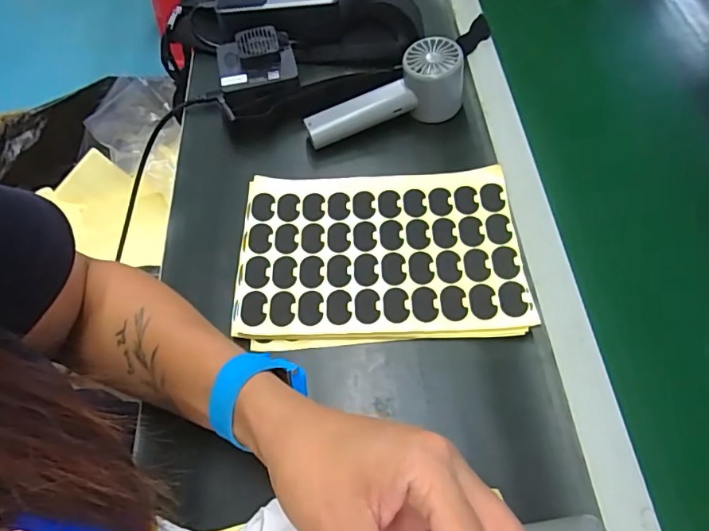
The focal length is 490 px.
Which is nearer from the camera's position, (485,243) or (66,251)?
(66,251)

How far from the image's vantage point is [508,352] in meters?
0.36

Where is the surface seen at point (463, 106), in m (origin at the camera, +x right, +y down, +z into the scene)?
(0.109, -0.159, 0.484)

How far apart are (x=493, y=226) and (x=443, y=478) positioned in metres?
0.26

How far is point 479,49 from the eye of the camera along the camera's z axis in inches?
21.16

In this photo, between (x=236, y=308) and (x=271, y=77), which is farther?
(x=271, y=77)

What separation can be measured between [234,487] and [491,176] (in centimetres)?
32.0

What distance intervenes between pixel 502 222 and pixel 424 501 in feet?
0.89

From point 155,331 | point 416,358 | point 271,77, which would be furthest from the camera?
point 271,77

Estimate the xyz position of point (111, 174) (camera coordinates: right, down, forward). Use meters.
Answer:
(-0.436, -0.164, 0.873)

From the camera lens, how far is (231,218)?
45.1 centimetres

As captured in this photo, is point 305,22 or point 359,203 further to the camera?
point 305,22

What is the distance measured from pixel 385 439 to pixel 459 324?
7.07 inches

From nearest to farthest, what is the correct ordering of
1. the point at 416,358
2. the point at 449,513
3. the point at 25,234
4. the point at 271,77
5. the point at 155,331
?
1. the point at 449,513
2. the point at 25,234
3. the point at 155,331
4. the point at 416,358
5. the point at 271,77

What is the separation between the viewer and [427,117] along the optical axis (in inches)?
19.04

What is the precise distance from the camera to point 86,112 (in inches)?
32.84

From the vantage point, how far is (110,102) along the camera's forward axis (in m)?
0.79

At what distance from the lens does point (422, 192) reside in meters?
0.43

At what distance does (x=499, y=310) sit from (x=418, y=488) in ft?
0.67

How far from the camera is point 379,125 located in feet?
1.55

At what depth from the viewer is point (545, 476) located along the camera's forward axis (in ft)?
1.03

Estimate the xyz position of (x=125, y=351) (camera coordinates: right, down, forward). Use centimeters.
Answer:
(-13.6, 5.1, 28.9)

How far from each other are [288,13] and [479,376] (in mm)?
414
